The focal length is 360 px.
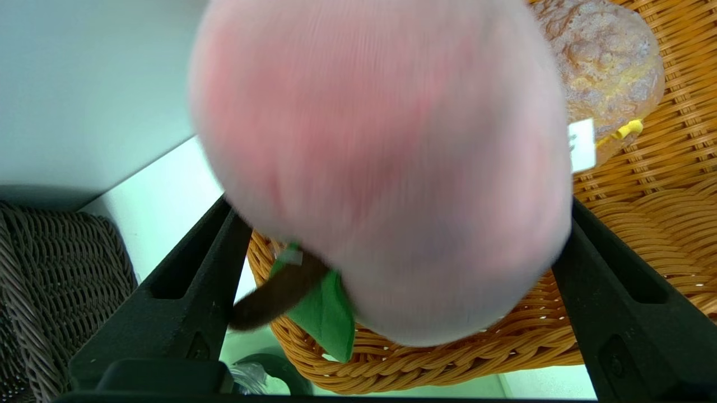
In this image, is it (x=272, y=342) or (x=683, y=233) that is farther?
(x=272, y=342)

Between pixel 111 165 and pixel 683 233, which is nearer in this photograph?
pixel 683 233

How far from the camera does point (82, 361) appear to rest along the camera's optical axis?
0.200ft

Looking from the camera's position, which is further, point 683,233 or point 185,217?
point 185,217

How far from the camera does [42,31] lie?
0.550 ft

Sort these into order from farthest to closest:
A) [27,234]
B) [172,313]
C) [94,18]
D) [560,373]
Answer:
[27,234], [560,373], [94,18], [172,313]

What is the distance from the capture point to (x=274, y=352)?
0.949ft

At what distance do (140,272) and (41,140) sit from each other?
15.8 cm

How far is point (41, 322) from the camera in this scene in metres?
0.263

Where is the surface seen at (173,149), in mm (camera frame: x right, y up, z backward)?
(-173, 51, -333)

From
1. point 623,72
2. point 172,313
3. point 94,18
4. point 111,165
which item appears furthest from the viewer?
point 111,165

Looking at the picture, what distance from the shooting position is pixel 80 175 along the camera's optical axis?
0.320 meters

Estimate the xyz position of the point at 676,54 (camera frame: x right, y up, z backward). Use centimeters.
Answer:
(15.4, 7.3, -17.6)

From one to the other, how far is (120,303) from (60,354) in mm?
70

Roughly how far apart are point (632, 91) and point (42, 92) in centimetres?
29.5

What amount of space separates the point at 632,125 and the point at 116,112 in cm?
30.0

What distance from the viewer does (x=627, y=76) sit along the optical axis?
0.449 ft

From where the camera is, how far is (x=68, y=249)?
0.309 m

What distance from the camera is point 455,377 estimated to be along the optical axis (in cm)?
14.3

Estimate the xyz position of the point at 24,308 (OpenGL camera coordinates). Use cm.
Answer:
(-24.0, -7.5, -25.7)

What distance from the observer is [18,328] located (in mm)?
253

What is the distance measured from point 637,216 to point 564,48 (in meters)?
0.085

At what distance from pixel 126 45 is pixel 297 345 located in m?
0.181
